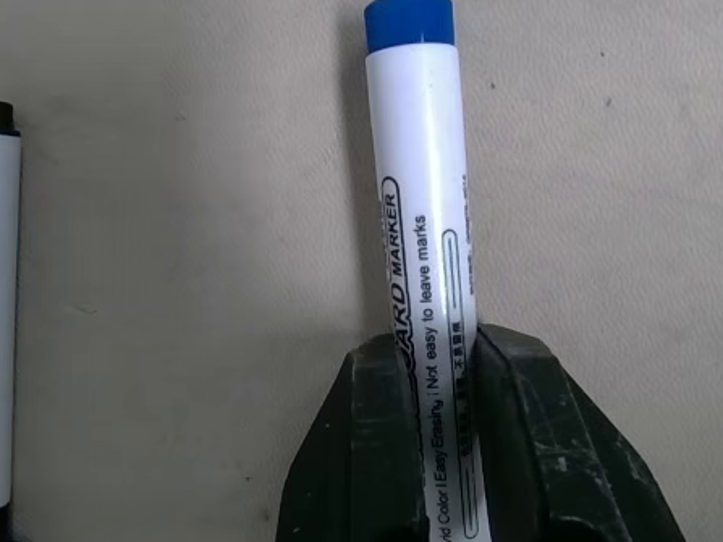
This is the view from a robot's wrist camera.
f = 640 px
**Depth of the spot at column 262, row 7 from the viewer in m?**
About 0.102 m.

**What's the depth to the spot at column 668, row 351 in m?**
About 0.108 m.

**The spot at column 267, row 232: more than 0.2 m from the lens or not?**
No.

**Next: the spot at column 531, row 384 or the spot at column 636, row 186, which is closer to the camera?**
The spot at column 531, row 384.

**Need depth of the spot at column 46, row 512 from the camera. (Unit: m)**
About 0.116 m.

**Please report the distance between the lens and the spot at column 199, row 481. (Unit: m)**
About 0.113 m.

